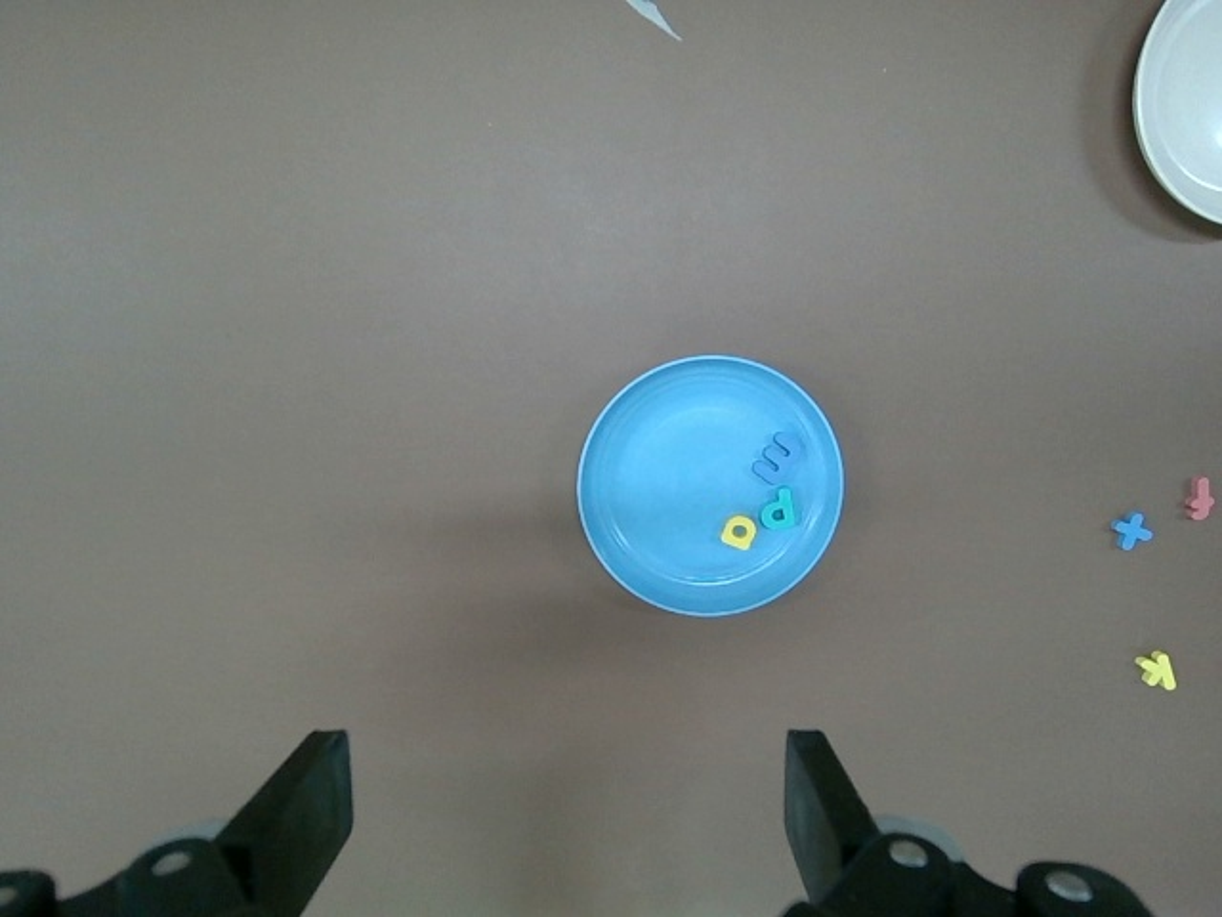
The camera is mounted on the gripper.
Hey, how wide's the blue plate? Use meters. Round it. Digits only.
0.20
